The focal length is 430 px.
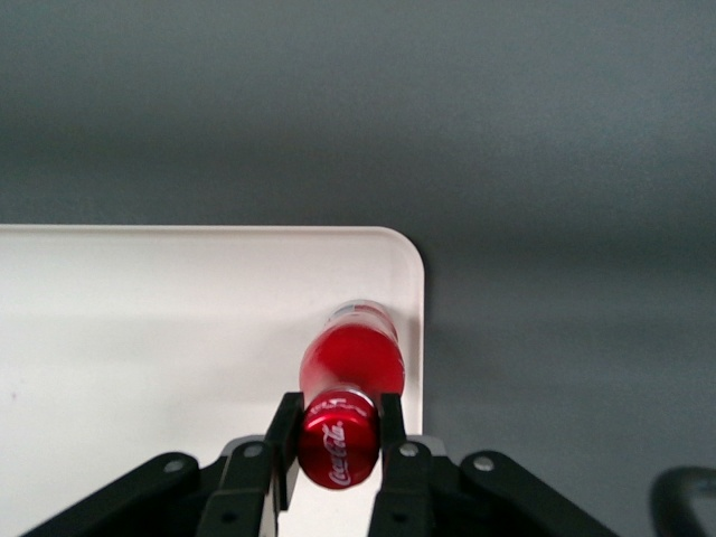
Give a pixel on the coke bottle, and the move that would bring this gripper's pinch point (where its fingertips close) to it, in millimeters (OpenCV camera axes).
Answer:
(349, 386), offset (5, -11, 2)

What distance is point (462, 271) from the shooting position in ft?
1.038

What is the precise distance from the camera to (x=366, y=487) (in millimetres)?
315

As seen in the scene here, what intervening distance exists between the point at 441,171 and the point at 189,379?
0.241 meters

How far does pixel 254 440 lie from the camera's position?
0.391ft

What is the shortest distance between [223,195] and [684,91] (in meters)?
0.350

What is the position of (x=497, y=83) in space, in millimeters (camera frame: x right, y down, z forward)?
(99, -138, 318)

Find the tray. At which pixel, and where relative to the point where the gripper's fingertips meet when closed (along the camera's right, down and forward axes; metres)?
[168, 336], offset (-0.134, -0.004, 0.162)

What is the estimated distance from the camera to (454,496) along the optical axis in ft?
0.320

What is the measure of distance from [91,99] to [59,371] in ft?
0.674

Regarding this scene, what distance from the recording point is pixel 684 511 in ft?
1.030

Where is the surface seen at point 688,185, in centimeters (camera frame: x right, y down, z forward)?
(24.1, -6.2, 31.6)

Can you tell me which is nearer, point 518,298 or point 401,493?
point 401,493

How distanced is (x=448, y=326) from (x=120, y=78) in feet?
1.004

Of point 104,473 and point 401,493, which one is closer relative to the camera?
point 401,493

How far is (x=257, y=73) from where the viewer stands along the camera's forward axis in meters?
0.319

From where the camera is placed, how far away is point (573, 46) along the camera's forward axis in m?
0.318

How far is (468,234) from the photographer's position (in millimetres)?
317
